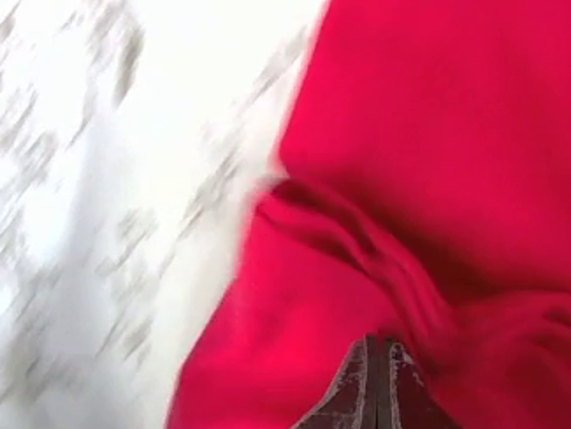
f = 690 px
1. Pixel (389,373) is less than 7 cm from camera, true? (Y/N)
N
2. checking depth order, pixel (289,0) or pixel (543,315) nearer the camera?
Pixel (543,315)
3. What's the distance between pixel (289,0) and pixel (417,43)?
4.4 cm
4. Estimate depth: pixel (527,120).
14.5 cm
